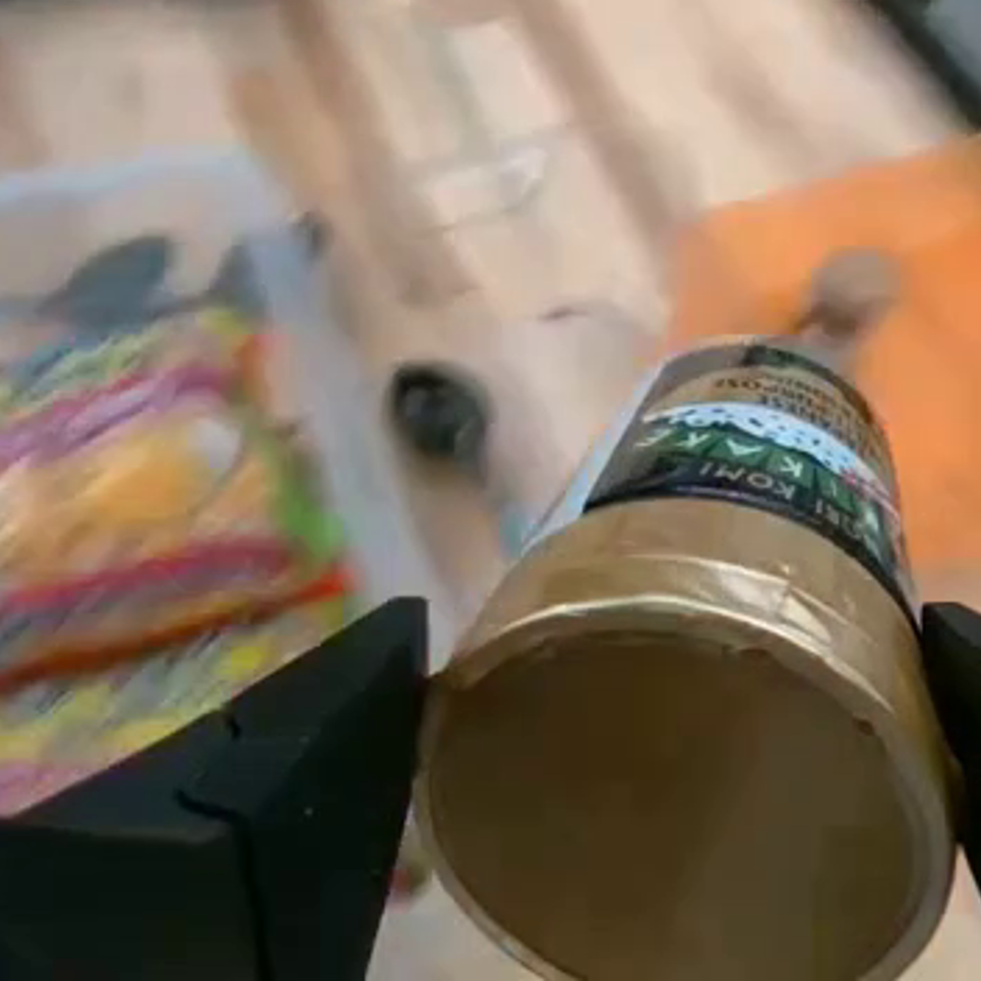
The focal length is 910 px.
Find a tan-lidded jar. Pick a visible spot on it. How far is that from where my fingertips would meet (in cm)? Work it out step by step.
Where the fingertips would meet: pixel (678, 637), depth ≈ 10.9 cm
Tan-lidded jar: pixel (684, 804), depth ≈ 9.5 cm
Forward = object depth - fingertip depth = 9.5 - 10.9 = -1.4 cm
Right of the fingertips ≈ -0.1 cm
Down from the fingertips ≈ 1.5 cm
Total distance = √(forward² + right² + down²) = √((-1.4)² + (-0.1)² + 1.5²) = 2.1 cm
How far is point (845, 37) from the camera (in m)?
0.580
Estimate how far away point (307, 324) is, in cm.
44.1
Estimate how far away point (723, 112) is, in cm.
53.9
